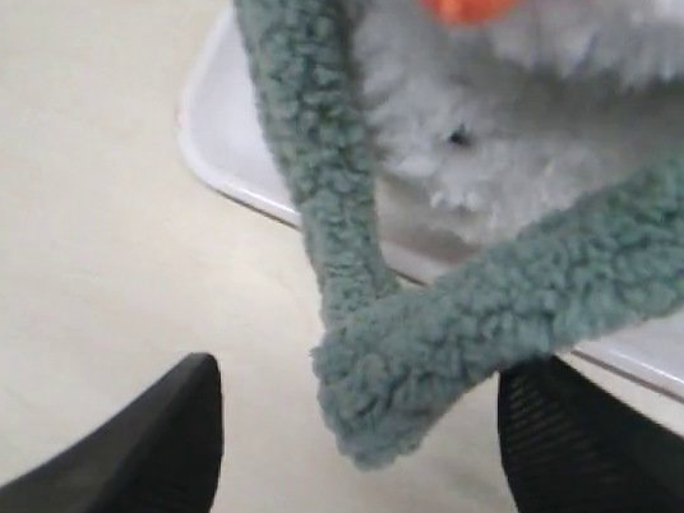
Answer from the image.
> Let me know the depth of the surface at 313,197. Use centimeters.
14.3 centimeters
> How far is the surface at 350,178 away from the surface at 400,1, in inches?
1.5 inches
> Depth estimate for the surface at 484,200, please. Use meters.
0.145 meters
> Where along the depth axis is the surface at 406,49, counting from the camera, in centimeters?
12.4 centimeters
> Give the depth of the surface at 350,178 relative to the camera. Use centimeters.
14.0 centimeters
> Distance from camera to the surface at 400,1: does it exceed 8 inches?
no
